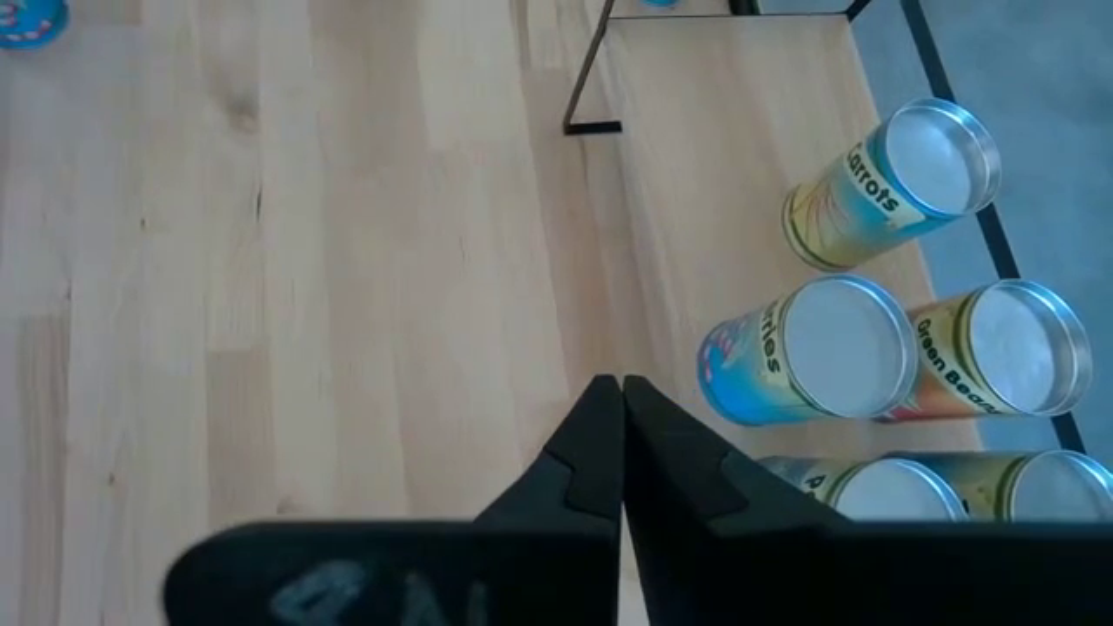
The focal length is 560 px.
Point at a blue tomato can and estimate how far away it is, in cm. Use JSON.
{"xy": [809, 359], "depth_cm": 25.5}
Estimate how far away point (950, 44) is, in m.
1.723
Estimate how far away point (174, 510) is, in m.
0.409
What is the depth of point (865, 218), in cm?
31.5
